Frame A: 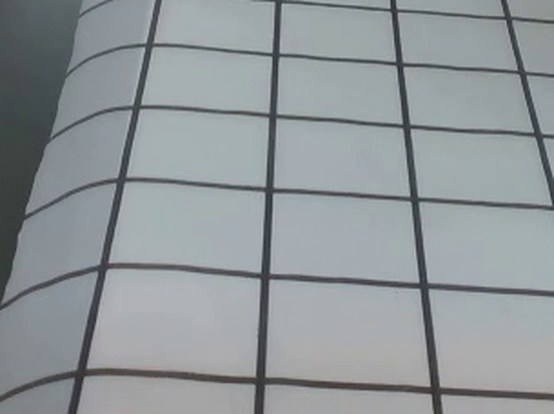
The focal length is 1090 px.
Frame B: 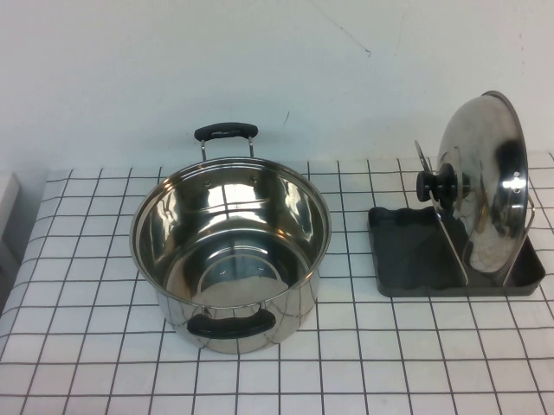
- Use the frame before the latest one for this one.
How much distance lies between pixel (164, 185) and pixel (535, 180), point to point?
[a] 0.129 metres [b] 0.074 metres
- a
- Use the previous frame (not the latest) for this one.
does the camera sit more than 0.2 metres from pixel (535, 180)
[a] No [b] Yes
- b
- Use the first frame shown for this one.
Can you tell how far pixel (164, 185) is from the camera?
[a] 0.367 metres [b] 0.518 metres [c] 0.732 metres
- a
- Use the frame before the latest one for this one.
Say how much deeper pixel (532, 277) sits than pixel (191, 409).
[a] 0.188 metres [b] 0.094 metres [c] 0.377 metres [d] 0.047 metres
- d
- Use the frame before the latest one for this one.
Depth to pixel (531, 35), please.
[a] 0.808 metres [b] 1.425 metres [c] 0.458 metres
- c
